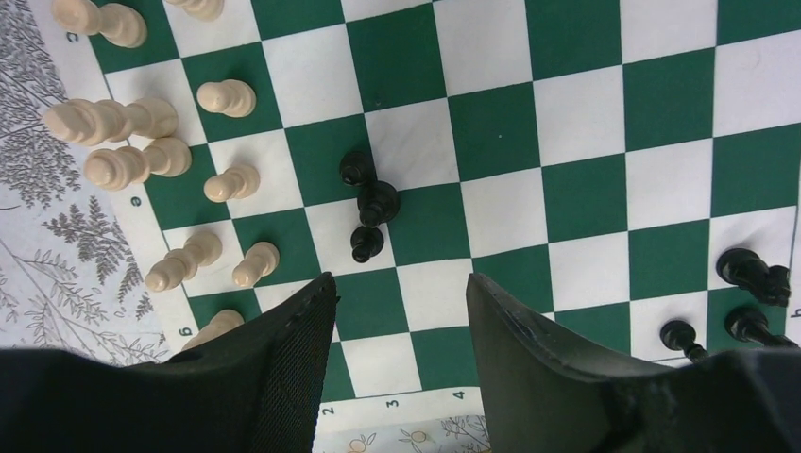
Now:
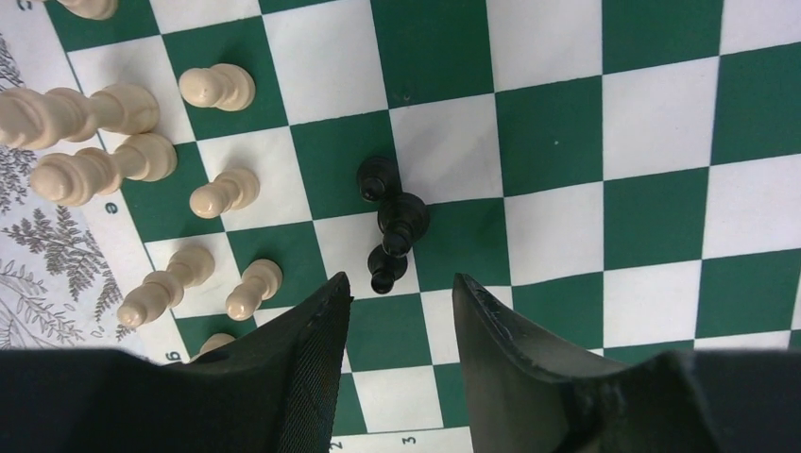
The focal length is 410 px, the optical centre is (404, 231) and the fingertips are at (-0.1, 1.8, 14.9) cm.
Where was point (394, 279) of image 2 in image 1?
[372, 252]
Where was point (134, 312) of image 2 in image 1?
[159, 280]
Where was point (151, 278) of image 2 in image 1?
[171, 255]
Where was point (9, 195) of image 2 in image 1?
[50, 193]
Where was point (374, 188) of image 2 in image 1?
[352, 174]
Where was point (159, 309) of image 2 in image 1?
[178, 278]
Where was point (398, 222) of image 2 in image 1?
[372, 201]
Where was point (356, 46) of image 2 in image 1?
[336, 63]
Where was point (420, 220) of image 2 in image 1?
[392, 202]
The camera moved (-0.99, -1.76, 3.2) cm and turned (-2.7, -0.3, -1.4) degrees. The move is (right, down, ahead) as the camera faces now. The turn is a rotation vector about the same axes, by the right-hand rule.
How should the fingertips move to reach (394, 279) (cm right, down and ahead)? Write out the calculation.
In image 1: (372, 252)
Lens distortion: small
Corrected for the turn = (372, 252) rotated by (2.7, 0.3, 1.4) degrees = (374, 232)
Parallax in y = 232 - 279 = -47 px
Pixels from centre = 232 - 231 = 1 px
Depth = (focal length * move down - pixels from centre * move ahead) / parallax = (410 * (-1.76) - 1 * 3.2) / (-47) = (-721.6 - 3.2) / (-47) = -724.8 / (-47) = 15.4 cm
Right of the camera = (x - centre x) * depth / focal length = (394 - 404) * 15.4 / 410 = -0.4 cm
Down from the camera = (y - centre y) * depth / focal length = (279 - 231) * 15.4 / 410 = 1.8 cm
Offset = (right, down, depth) - fingertips = (-0.4, 1.8, 15.4) - (-0.1, 1.8, 14.9) = (-0.3, 0.0, 0.5) cm
If I closed now, would that point be between the fingertips? yes
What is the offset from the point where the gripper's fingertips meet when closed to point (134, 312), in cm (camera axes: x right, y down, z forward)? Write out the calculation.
In image 1: (159, 280)
Lens distortion: small
Corrected for the turn = (159, 280) rotated by (2.7, 0.3, 1.4) degrees = (162, 254)
Parallax in y = 254 - 312 = -58 px
Pixels from centre = 254 - 231 = 23 px
Depth = (focal length * move down - pixels from centre * move ahead) / parallax = (410 * (-1.76) - 23 * 3.2) / (-58) = (-721.6 - 73.6) / (-58) = -795.2 / (-58) = 13.7 cm
Right of the camera = (x - centre x) * depth / focal length = (134 - 404) * 13.7 / 410 = -9.0 cm
Down from the camera = (y - centre y) * depth / focal length = (312 - 231) * 13.7 / 410 = 2.7 cm
Offset = (right, down, depth) - fingertips = (-9.0, 2.7, 13.7) - (-0.1, 1.8, 14.9) = (-8.9, 0.9, -1.2) cm
If I closed now, would that point be between the fingertips? no
